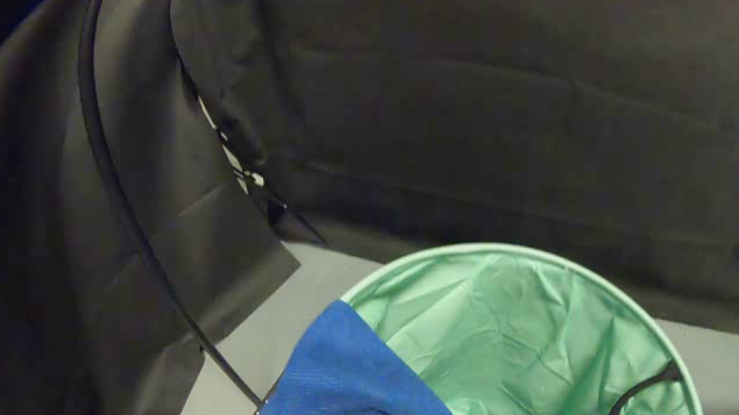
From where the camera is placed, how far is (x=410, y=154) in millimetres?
794

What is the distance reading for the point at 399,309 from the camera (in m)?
0.395

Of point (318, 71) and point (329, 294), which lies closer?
point (318, 71)

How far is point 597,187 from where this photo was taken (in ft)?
2.197

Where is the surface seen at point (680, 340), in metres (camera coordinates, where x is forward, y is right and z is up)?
(0.725, 0.880, -0.404)

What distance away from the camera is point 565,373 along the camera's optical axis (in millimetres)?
381

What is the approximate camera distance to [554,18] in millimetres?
517

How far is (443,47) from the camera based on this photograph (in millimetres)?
634

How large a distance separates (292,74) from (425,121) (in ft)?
1.028

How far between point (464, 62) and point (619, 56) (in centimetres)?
28.2

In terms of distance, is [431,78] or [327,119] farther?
[327,119]

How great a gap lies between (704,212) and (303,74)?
94.6cm

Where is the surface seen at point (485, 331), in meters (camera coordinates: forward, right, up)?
(0.444, 0.149, -0.185)

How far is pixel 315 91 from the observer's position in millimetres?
768

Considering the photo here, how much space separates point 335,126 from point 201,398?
741 millimetres

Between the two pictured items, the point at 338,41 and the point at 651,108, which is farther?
the point at 338,41

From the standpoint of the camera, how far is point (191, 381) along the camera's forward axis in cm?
71.5
